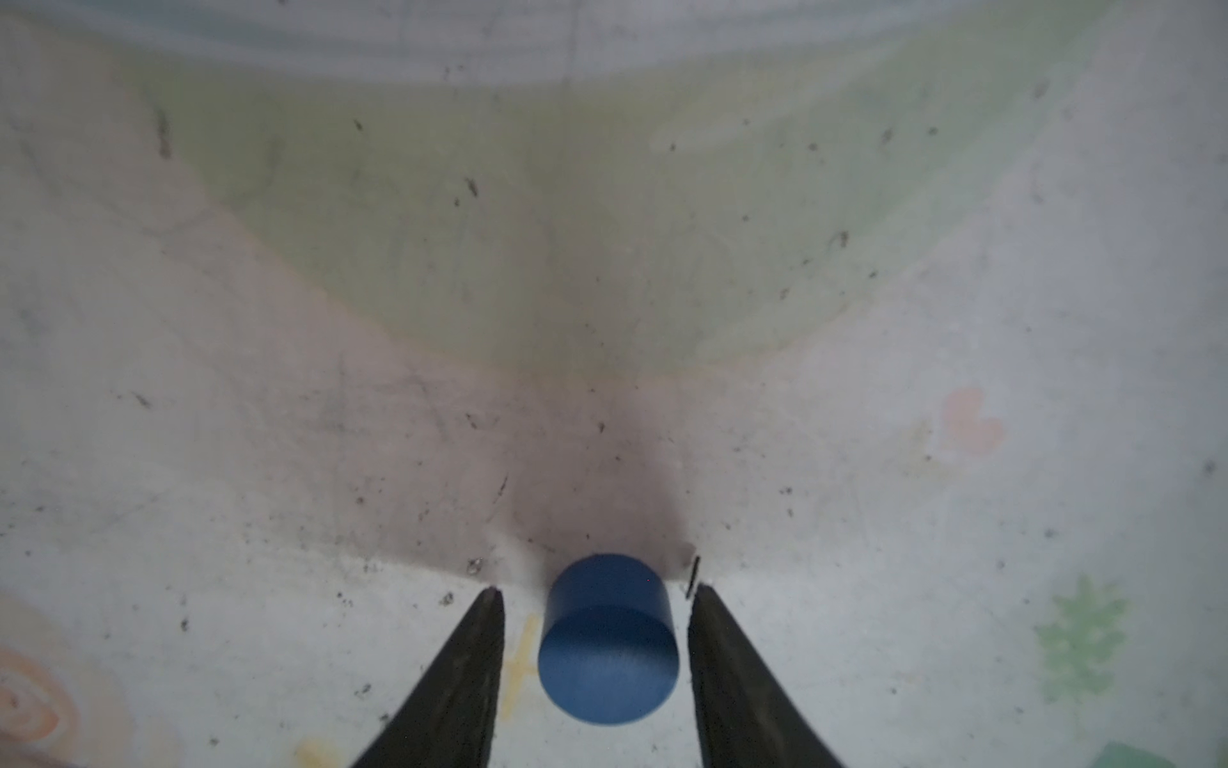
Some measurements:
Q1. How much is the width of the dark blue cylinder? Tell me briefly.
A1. Something like 2.9 cm.

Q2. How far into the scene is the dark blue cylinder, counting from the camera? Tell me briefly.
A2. Roughly 9.0 cm from the viewpoint.

